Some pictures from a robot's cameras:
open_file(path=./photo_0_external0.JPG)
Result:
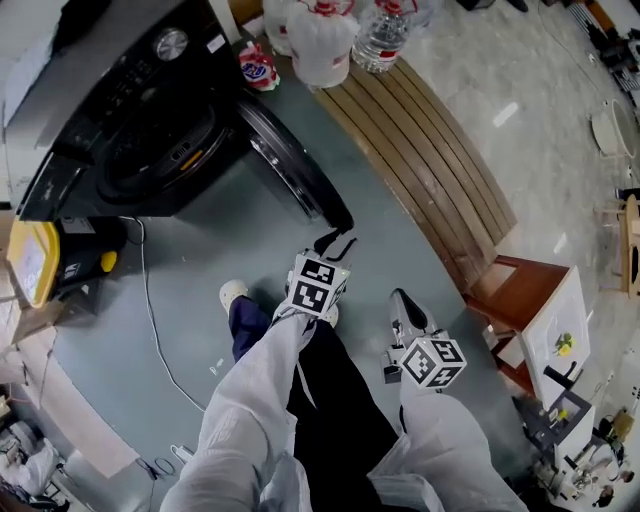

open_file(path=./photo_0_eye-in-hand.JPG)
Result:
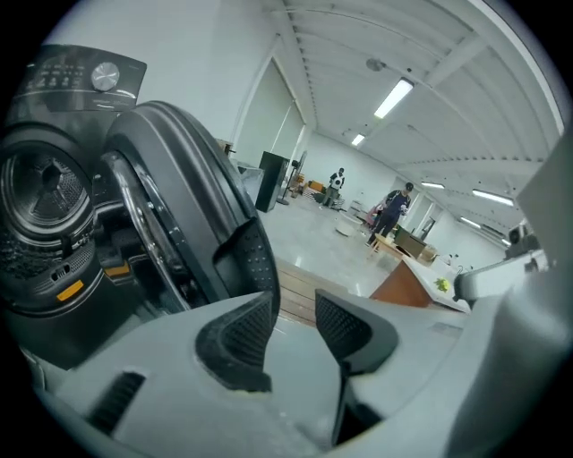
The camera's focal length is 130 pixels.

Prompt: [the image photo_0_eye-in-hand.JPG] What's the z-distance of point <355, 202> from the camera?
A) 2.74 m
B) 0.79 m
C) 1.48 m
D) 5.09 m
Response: D)

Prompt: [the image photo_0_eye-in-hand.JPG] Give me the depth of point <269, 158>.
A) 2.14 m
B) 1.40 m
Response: A)

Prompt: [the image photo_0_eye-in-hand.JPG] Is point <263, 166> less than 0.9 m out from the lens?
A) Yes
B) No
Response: B)

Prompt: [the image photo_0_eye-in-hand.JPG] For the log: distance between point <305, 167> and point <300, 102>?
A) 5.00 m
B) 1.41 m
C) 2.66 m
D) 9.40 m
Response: C)

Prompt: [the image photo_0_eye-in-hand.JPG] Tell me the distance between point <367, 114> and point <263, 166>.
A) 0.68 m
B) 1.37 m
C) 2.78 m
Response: C)

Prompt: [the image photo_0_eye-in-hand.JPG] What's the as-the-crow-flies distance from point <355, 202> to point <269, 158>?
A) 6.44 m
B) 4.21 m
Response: B)

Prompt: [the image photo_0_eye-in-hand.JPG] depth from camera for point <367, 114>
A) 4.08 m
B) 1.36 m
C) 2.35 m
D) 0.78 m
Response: C)

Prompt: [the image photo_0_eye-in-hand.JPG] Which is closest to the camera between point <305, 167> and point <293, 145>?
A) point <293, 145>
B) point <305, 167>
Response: A)

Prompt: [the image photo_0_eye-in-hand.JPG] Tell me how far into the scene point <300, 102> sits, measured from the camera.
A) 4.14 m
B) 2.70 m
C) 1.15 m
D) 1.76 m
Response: B)

